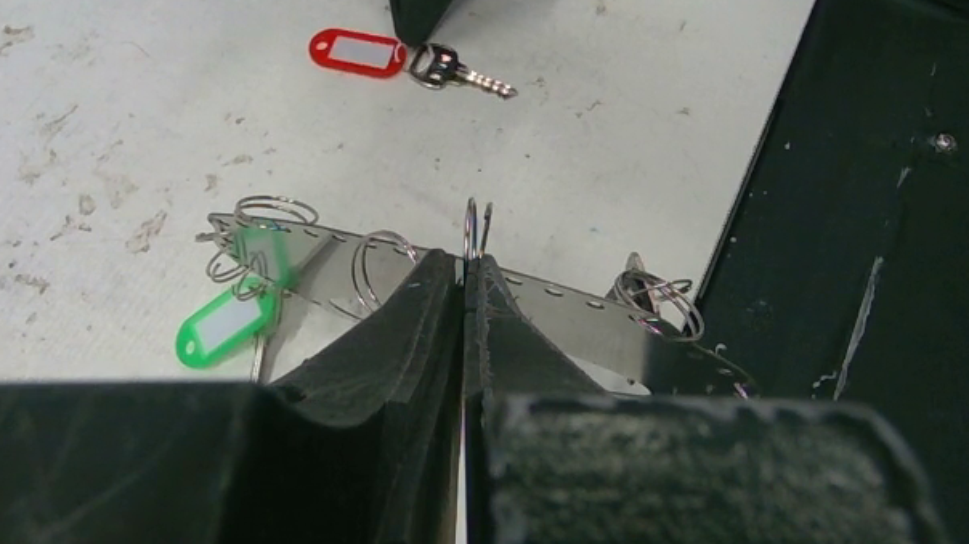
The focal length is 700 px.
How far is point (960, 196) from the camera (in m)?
0.323
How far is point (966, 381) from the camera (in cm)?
29.0
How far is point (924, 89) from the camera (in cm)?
34.6
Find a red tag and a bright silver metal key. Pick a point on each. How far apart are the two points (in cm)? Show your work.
Red tag: at (347, 50), depth ≈ 34.5 cm
Bright silver metal key: at (437, 66), depth ≈ 34.0 cm
Difference across the image ≈ 4.6 cm
Depth difference = 34.5 - 34.0 = 0.5 cm
Straight-line distance = sqrt(difference across the image^2 + depth difference^2) = sqrt(4.6^2 + 0.5^2) = 4.6 cm
